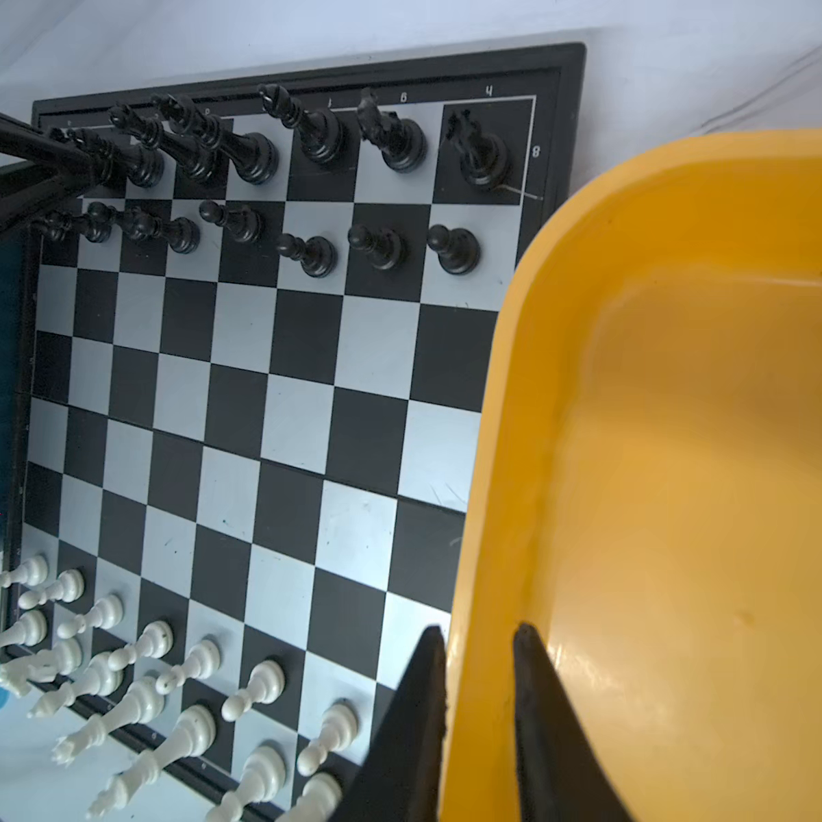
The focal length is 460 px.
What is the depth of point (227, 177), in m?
0.213
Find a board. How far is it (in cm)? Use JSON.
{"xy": [242, 452], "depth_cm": 21.1}
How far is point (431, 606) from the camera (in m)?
0.177
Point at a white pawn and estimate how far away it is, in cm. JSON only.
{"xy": [266, 686], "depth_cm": 19.7}
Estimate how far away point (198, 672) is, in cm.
21.0
